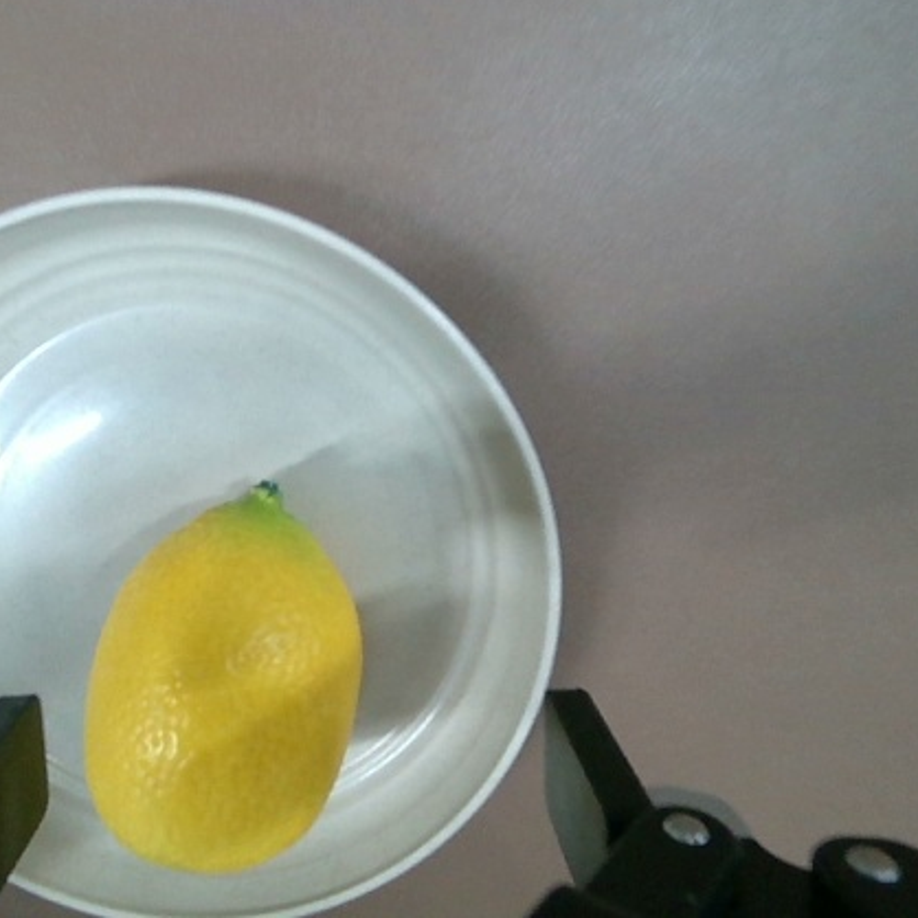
<question>After turning this image 90 degrees to the left, is the lemon in the top or bottom half?</question>
<answer>Bottom</answer>
<question>Left or right: which direction should I push the lemon to widen its gap from the photo's centre line?</question>
<answer>Left</answer>
<question>Turning the camera which way, right or left, would succeed in moving the plate at pixel column 106, row 359 toward the centre of the frame?</question>
<answer>Left</answer>
